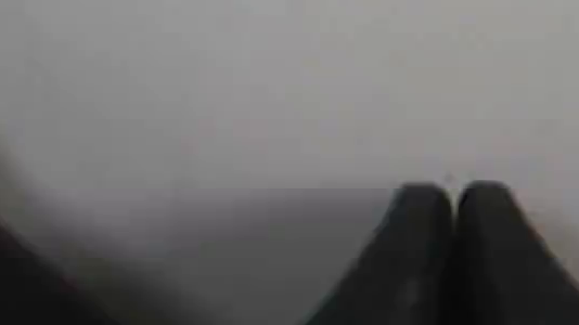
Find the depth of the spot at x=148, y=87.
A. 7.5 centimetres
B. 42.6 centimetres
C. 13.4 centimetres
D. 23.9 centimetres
C.
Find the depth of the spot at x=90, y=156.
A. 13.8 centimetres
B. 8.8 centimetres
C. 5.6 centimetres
A.
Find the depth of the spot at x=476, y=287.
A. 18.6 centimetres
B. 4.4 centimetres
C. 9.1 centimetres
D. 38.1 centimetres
C.
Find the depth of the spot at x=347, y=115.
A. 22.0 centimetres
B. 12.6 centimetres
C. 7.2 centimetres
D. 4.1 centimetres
B.
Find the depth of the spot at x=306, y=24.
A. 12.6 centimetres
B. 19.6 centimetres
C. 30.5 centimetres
A.
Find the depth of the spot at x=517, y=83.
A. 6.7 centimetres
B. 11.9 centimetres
B.
